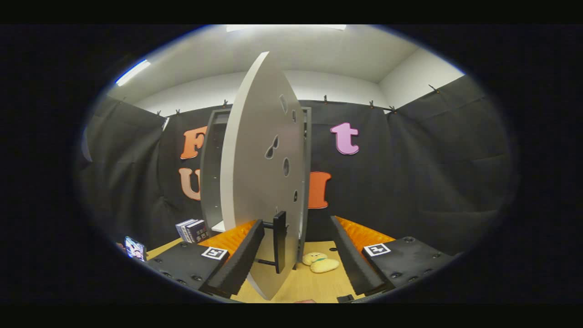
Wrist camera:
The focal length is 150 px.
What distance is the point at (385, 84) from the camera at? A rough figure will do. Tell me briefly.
The depth of the point at (385, 84) is 65 in.

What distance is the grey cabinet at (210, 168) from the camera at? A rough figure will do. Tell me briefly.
The depth of the grey cabinet at (210, 168) is 22 in.

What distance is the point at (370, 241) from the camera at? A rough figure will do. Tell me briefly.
The depth of the point at (370, 241) is 4 in.

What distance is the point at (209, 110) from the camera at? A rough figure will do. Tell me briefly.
The depth of the point at (209, 110) is 41 in.

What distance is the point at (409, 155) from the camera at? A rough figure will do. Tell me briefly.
The depth of the point at (409, 155) is 33 in.

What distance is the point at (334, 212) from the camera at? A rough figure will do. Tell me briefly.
The depth of the point at (334, 212) is 37 in.

